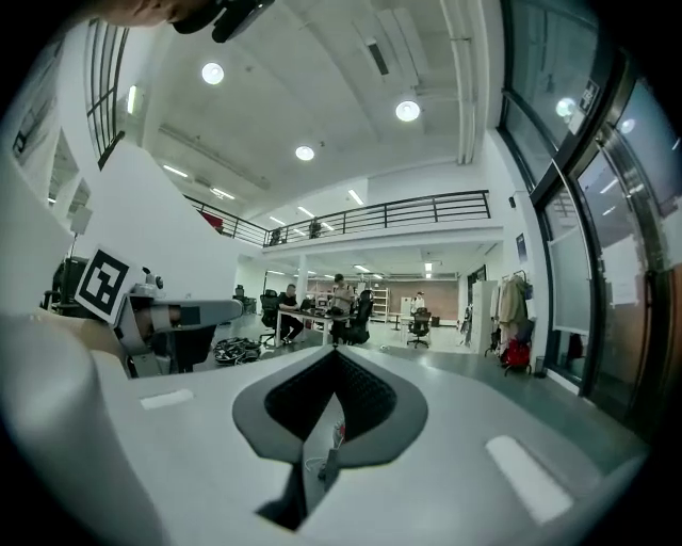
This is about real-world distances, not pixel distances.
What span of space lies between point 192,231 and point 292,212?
19.080 feet

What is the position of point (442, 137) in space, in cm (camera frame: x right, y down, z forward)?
(288.8, -366.0, 326.1)

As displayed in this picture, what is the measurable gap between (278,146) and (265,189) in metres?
2.538

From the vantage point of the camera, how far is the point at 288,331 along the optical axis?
2909 millimetres

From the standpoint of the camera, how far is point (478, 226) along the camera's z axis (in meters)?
2.604

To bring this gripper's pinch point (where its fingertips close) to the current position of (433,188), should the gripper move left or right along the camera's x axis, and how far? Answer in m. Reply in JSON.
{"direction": "right", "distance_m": 2.398}

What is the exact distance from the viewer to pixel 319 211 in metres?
7.893

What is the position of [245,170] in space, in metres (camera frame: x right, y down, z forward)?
(-3.857, -4.012, 5.419)

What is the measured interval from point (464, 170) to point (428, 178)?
38.50 inches

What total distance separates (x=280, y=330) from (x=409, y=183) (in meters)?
4.721

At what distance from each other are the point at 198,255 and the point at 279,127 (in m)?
4.293

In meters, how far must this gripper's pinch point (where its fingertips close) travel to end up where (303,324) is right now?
3.284

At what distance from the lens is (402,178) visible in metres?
4.008

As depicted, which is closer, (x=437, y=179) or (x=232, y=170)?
(x=437, y=179)

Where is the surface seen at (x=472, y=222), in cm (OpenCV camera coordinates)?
(274.4, -93.6, 267.7)

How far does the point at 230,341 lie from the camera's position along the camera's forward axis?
2.180 m

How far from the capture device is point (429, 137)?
3.450 metres

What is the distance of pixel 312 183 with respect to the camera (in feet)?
17.832

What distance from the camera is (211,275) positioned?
318.2 centimetres

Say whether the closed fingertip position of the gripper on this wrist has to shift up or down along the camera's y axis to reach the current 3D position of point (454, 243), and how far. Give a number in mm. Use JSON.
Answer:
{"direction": "up", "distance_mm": 567}

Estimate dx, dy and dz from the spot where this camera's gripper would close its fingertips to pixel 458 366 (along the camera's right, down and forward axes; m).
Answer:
(1.912, 1.525, 1.861)

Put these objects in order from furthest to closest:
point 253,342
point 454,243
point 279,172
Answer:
point 279,172 → point 454,243 → point 253,342

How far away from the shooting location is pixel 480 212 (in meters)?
2.788

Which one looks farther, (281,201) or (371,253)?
(281,201)

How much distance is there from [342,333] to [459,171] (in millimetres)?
4737

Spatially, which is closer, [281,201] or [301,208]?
[281,201]

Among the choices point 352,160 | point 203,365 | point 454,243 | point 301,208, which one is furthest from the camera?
point 301,208
